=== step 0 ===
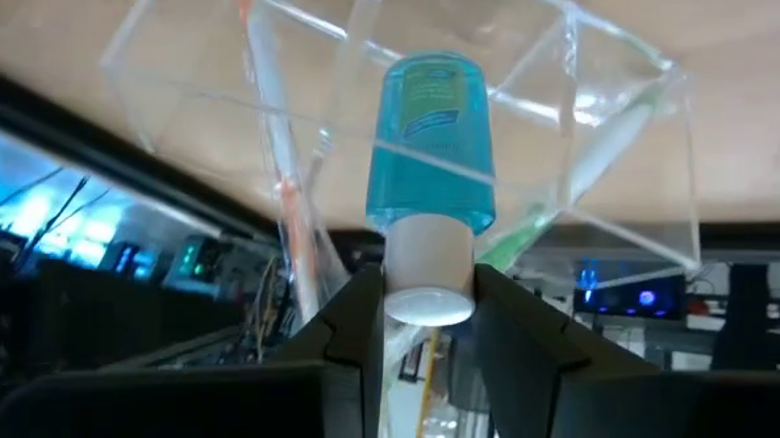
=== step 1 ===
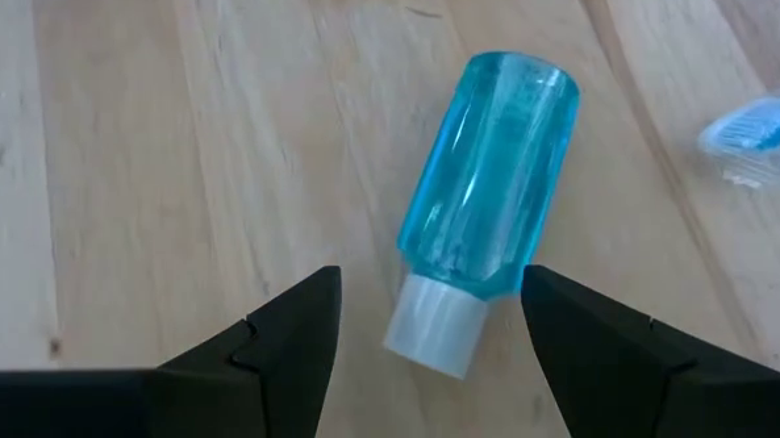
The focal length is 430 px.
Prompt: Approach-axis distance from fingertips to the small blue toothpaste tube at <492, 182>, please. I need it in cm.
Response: 1.3 cm

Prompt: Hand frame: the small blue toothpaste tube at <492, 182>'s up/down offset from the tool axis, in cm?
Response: up 2.2 cm

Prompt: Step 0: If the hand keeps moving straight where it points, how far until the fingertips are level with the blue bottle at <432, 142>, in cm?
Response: 1.6 cm

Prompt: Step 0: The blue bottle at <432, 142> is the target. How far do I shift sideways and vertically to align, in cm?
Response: right 0.1 cm / up 3.2 cm

